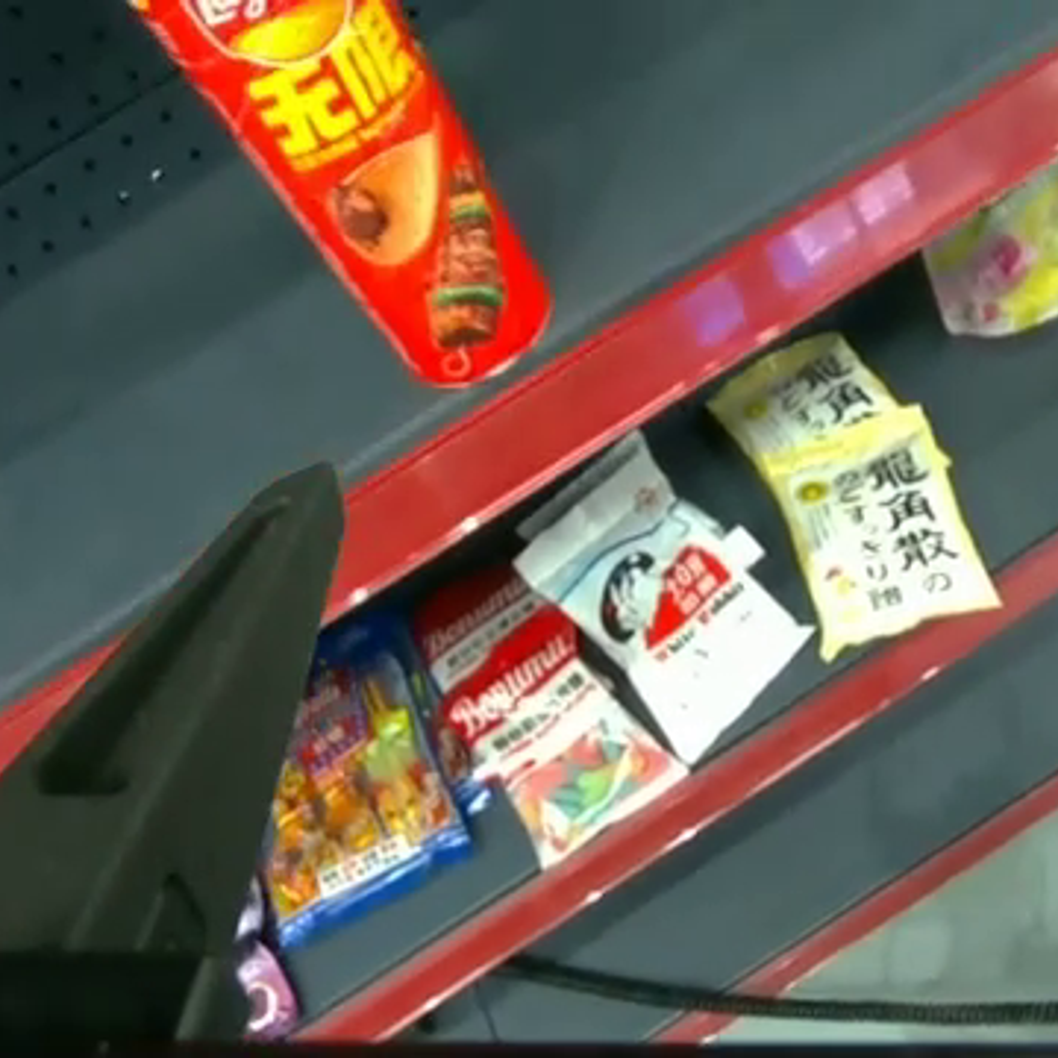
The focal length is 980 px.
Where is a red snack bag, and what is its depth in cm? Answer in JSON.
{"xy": [312, 74], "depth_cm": 28.0}
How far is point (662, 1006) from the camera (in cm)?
102.7
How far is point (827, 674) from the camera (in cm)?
72.4
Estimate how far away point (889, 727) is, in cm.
110.3
